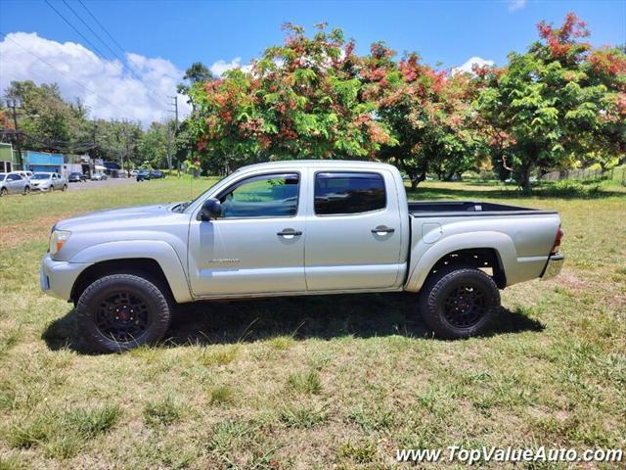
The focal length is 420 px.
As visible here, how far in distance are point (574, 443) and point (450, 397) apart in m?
0.83

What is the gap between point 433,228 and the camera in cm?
425

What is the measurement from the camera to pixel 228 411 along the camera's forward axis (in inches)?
123

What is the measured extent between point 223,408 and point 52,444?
110 cm

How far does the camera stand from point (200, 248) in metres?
3.98

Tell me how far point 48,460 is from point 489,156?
87.0 feet

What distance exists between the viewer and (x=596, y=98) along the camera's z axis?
59.3ft

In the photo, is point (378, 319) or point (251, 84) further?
point (251, 84)

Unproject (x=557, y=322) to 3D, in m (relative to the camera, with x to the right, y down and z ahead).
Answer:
(2.80, 1.00, 4.87)

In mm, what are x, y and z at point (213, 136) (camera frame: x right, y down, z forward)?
(-2932, -2903, 12547)

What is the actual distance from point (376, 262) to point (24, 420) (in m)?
3.08

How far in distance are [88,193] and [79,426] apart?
88.9ft

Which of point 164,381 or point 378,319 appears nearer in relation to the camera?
point 164,381

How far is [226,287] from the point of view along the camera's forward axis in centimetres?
406

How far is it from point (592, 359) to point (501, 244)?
129 centimetres

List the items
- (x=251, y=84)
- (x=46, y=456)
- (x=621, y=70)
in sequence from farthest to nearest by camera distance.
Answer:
(x=621, y=70) → (x=251, y=84) → (x=46, y=456)

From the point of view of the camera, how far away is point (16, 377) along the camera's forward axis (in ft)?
11.6

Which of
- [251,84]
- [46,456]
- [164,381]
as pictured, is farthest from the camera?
[251,84]

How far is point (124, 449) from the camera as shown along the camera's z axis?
2.72 m

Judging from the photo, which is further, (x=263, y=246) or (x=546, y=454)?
(x=263, y=246)

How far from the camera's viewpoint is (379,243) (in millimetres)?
4172

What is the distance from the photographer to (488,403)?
3201 millimetres

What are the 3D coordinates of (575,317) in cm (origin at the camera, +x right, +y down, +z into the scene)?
(309, 97, 499)
